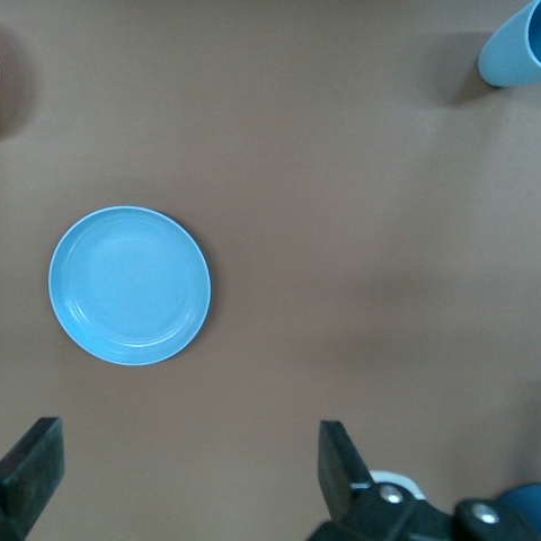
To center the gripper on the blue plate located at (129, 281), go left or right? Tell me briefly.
Measured against the claw, the blue plate lies left.
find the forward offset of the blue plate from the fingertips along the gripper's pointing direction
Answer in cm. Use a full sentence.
The approach depth from the fingertips to the blue plate is about 39.0 cm.
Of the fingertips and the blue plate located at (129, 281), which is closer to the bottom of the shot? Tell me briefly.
The fingertips are nearer the bottom of the shot than the blue plate located at (129, 281).
